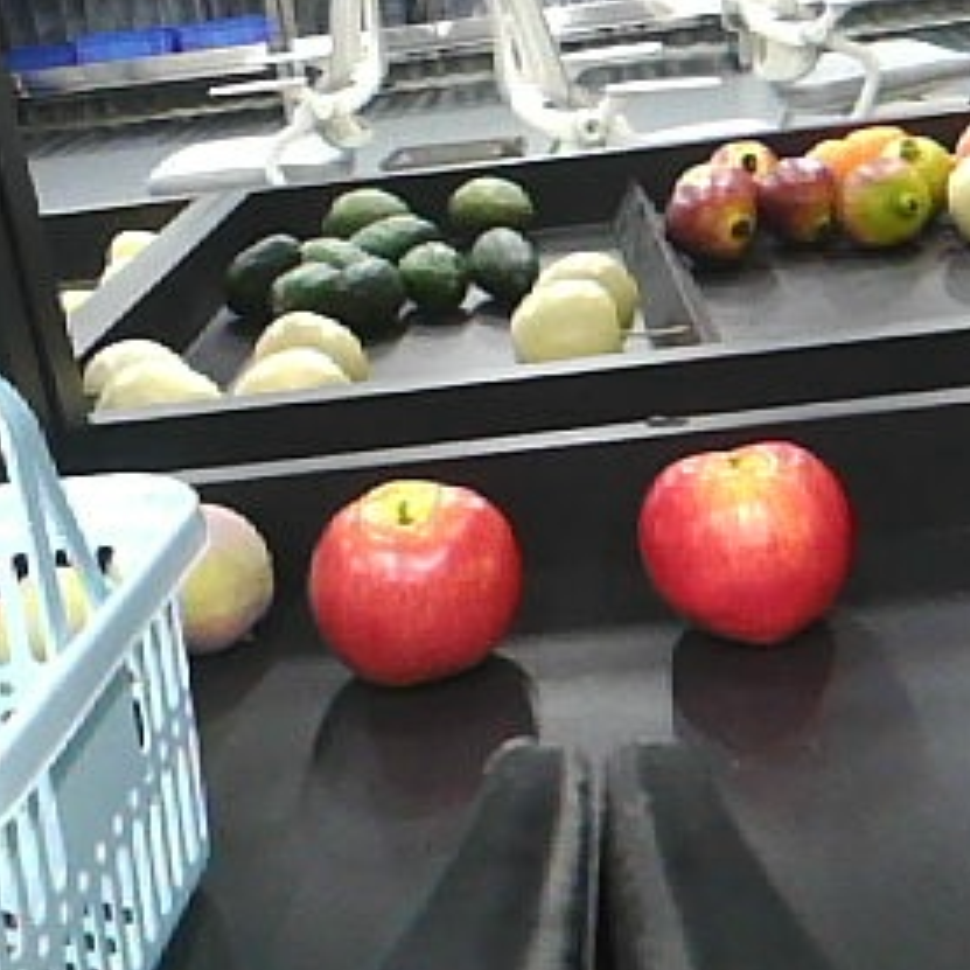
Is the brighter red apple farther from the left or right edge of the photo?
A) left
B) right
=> A
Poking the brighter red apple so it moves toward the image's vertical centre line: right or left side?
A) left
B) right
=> B
